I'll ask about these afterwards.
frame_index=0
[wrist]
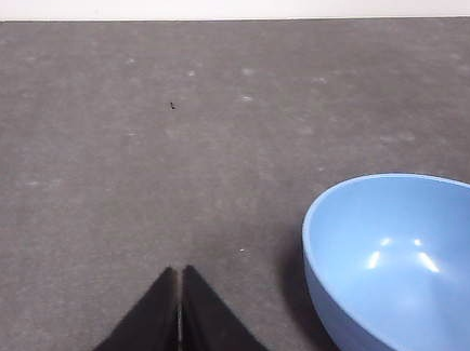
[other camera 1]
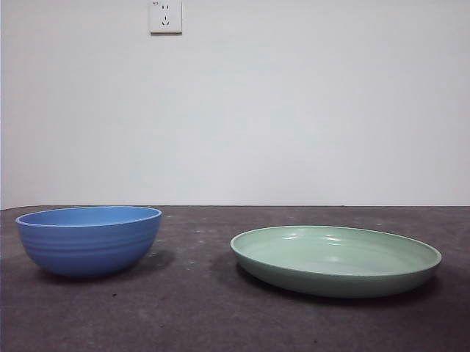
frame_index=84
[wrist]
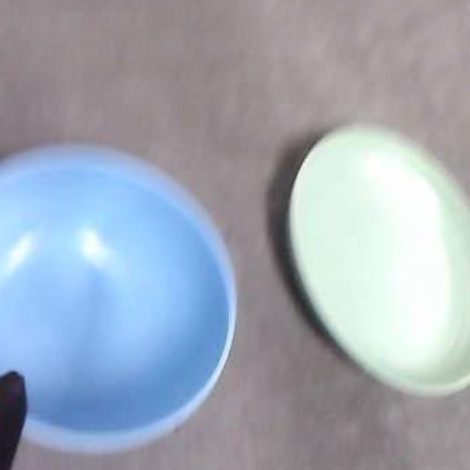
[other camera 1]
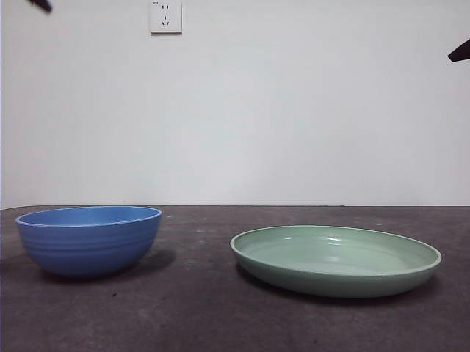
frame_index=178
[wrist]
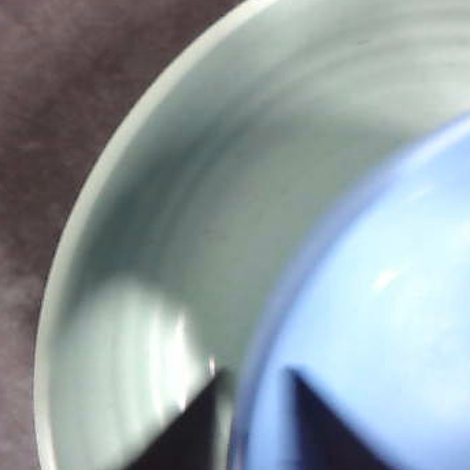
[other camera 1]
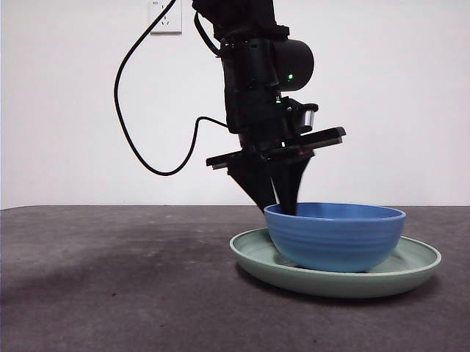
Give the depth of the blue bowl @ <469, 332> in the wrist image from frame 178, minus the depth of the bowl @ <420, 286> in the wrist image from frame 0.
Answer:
-9.9 centimetres
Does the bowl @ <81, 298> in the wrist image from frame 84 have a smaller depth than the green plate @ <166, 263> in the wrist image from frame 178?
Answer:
no
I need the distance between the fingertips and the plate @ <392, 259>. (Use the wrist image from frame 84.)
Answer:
35.7 centimetres
